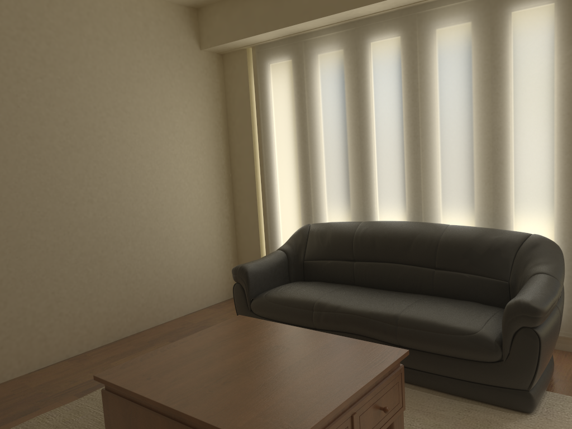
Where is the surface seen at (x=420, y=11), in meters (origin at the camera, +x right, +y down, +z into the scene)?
(1.04, -1.57, 3.82)

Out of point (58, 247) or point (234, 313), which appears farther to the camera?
point (234, 313)

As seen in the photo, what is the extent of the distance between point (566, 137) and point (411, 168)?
3.69 feet

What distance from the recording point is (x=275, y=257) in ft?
13.9

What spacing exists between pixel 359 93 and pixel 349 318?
77.7 inches

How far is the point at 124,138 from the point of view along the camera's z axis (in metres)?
4.32

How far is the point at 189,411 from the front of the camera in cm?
203

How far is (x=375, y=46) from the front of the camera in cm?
410

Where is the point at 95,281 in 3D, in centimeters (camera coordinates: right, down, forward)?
(-159, 56, 414)

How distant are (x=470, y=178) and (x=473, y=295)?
0.91 meters

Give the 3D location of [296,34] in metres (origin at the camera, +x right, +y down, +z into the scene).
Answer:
(0.09, -1.65, 4.55)

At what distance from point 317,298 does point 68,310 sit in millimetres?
2003

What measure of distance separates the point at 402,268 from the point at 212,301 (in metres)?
2.25

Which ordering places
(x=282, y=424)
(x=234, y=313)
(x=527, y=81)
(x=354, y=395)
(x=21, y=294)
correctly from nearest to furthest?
1. (x=282, y=424)
2. (x=354, y=395)
3. (x=527, y=81)
4. (x=21, y=294)
5. (x=234, y=313)

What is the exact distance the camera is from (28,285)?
3.71 meters

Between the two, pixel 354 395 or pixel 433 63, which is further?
pixel 433 63

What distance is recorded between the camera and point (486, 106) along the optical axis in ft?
11.9

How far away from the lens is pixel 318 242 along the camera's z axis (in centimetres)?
423

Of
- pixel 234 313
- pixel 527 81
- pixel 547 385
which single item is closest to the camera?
pixel 547 385

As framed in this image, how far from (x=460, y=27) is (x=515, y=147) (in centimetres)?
98

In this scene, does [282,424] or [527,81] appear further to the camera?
[527,81]

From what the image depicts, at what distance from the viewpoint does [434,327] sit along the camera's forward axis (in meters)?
2.99

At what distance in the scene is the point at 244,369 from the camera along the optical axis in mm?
2404
